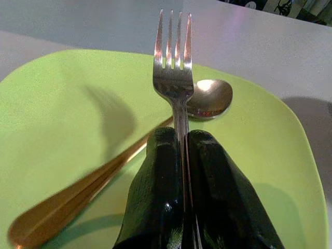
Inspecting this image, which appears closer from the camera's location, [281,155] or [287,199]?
[287,199]

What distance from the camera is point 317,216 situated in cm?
12.1

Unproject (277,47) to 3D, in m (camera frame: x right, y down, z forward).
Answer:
(0.196, -0.130, 0.370)

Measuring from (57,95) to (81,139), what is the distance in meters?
0.05

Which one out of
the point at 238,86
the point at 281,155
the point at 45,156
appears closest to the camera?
the point at 45,156

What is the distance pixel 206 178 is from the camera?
66mm

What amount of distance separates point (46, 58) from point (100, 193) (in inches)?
5.24

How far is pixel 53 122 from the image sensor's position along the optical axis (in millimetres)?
143

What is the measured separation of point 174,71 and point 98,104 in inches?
2.76

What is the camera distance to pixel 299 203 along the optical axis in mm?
126

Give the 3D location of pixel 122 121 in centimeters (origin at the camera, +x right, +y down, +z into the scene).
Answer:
(-3.3, -0.1, 15.9)

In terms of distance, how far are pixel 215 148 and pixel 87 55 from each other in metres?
0.17

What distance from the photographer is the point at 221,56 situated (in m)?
0.30

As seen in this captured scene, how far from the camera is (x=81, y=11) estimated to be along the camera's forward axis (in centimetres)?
33.2

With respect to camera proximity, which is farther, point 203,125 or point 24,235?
point 203,125

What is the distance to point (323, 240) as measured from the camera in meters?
0.11

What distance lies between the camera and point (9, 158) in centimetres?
11.6
